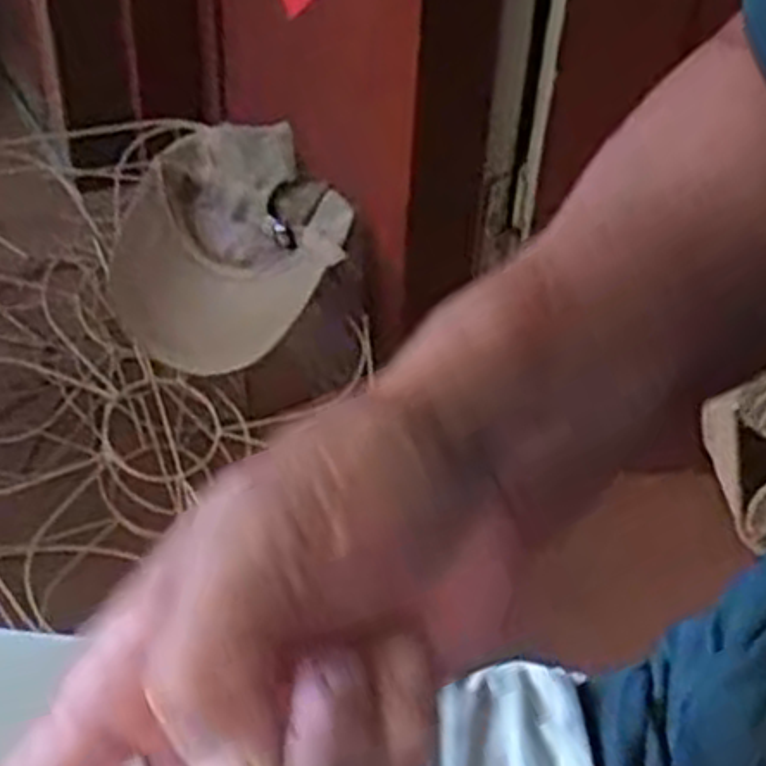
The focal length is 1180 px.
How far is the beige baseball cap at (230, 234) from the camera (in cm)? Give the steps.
Opposite edges: (293, 130), (131, 340)
Actual size ≈ 21.1 cm
Apparent size = √((293 - 131)² + (340 - 130)²) = 265 px
Depth = focal length · actual size / apparent size = 1180 · 21.1 / 265 = 94.0 cm
